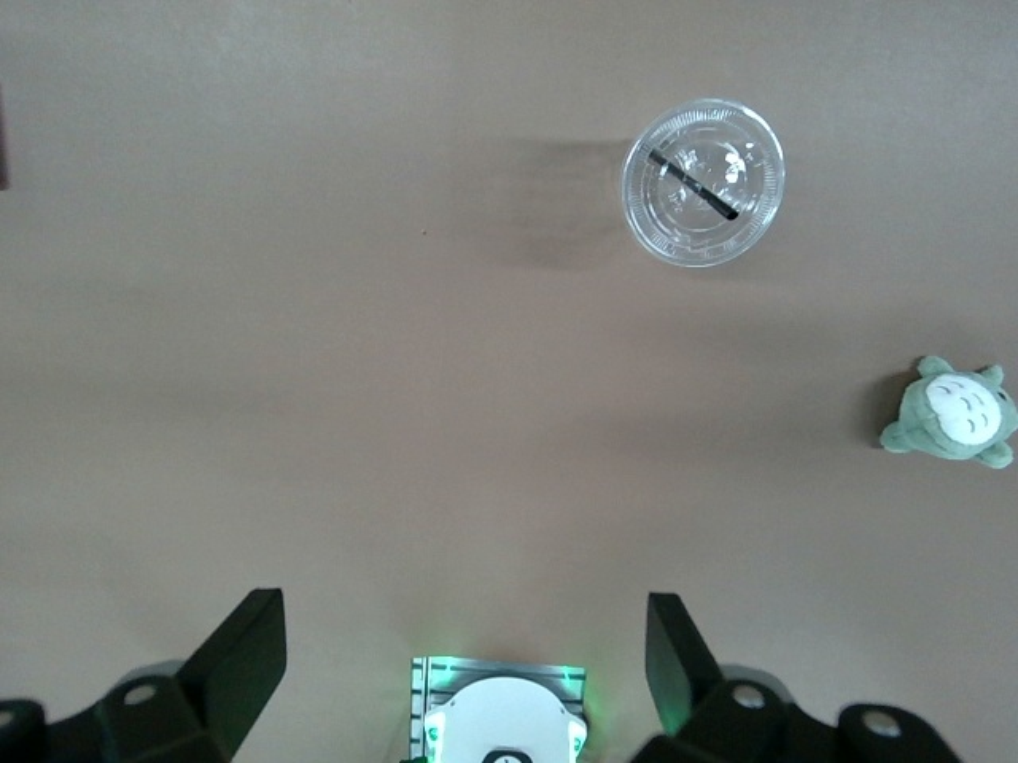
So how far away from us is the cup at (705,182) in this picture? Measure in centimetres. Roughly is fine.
38 centimetres

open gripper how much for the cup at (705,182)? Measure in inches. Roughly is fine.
4 inches

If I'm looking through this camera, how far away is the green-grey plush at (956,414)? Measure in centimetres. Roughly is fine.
51 centimetres

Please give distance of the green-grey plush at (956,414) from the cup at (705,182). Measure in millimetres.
318 millimetres

